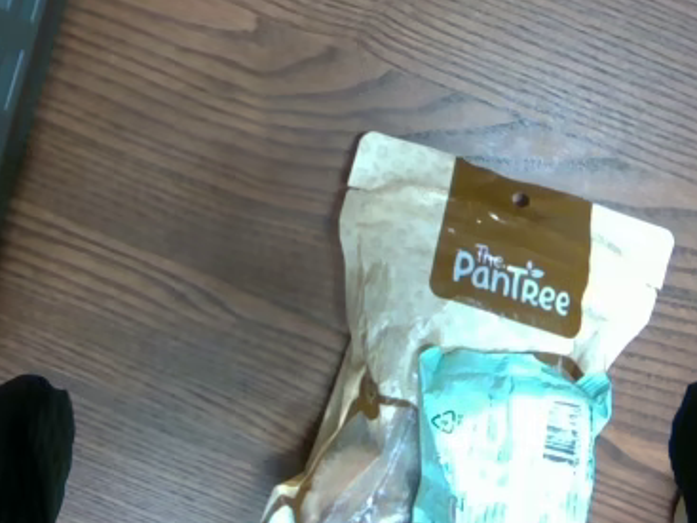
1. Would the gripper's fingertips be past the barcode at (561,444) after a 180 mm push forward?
Yes.
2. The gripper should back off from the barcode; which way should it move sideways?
Left.
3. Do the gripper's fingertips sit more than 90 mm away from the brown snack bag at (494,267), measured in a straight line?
Yes.
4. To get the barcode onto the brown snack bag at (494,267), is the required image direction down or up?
Up.
